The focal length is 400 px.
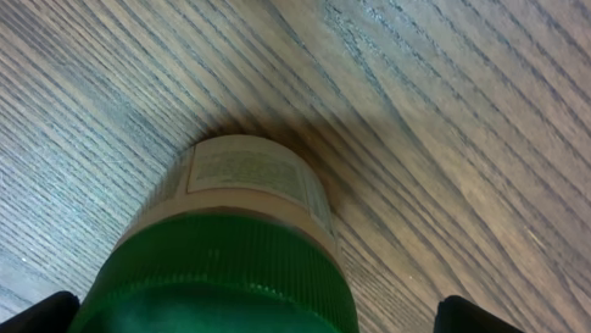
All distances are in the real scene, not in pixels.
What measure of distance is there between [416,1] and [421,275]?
4.29 inches

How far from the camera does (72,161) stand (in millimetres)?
146

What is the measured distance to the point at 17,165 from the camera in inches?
5.75

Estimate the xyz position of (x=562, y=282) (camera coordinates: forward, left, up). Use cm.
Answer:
(17.7, -11.3, -5.0)

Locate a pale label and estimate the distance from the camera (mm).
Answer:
(247, 171), 114 mm

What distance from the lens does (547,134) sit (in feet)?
0.496

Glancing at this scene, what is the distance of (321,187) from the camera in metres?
0.150

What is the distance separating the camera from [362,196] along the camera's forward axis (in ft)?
0.517

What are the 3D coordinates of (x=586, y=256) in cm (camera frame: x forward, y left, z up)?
(17.3, -12.0, -3.7)

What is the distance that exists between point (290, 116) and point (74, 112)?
0.261 feet

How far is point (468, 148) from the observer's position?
15.2cm

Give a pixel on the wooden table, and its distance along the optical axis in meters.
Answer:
[484, 96], 0.145 meters

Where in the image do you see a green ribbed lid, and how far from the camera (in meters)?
(224, 305), 0.072 meters

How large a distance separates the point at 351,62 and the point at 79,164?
0.357 feet

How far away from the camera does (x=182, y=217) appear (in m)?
0.090

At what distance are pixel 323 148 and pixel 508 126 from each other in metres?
0.067

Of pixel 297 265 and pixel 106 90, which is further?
pixel 106 90

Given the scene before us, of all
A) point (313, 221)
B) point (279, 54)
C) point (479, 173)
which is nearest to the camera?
point (313, 221)

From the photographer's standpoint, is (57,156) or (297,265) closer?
(297,265)

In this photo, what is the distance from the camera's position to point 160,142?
14.5 centimetres
